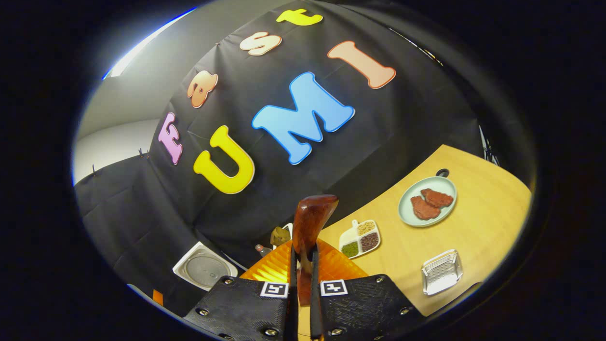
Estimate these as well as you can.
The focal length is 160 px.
**How far from the camera would you say the spot at pixel x=389, y=178 is? Answer in a sentence.**
The spot at pixel x=389, y=178 sits 58.9 centimeters from the camera.

**distance from camera to the spot at pixel x=325, y=122? Answer in a sentence.**
From the lens, the spot at pixel x=325, y=122 is about 58.6 centimeters away.

**So how far away from us is the spot at pixel x=225, y=133 in this picture? Answer in a sentence.**
The distance between the camera and the spot at pixel x=225, y=133 comes out to 67.8 centimeters.

**need distance the spot at pixel x=225, y=133 to the spot at pixel x=389, y=178
Answer in a sentence.**
A straight line from the spot at pixel x=225, y=133 to the spot at pixel x=389, y=178 would be 78.8 centimeters long.

**The spot at pixel x=325, y=122 and the spot at pixel x=245, y=214: distance? Answer in a sentence.**
In the real scene, the spot at pixel x=325, y=122 and the spot at pixel x=245, y=214 are separated by 69.1 centimeters, point to point.

